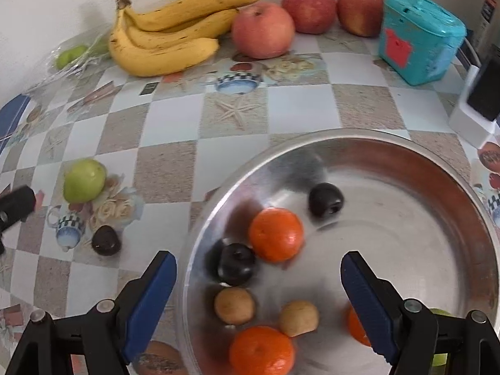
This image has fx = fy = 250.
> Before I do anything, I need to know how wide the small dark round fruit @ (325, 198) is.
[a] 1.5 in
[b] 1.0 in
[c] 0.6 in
[b] 1.0 in
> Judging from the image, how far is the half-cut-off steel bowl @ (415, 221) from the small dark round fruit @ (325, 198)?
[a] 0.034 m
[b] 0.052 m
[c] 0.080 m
[c] 0.080 m
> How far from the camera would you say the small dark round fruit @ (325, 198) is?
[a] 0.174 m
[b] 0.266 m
[a] 0.174 m
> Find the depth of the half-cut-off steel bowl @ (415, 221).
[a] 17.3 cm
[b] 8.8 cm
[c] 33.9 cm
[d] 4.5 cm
[a] 17.3 cm
